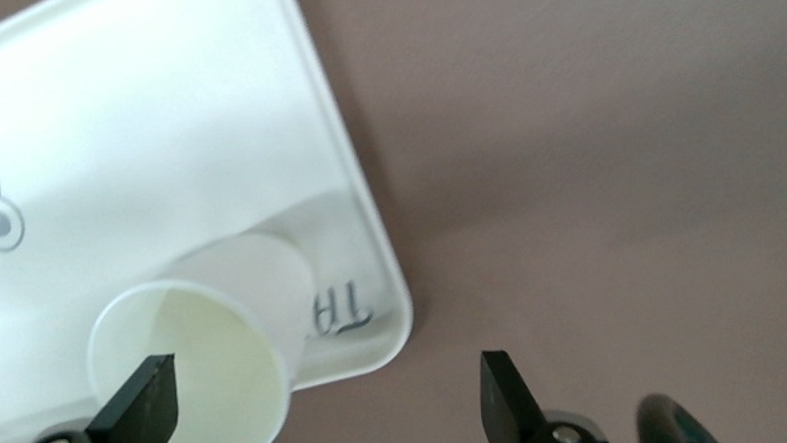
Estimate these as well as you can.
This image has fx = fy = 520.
the tray near (132, 115) height off gripper centerline, wrist view ... 8 cm up
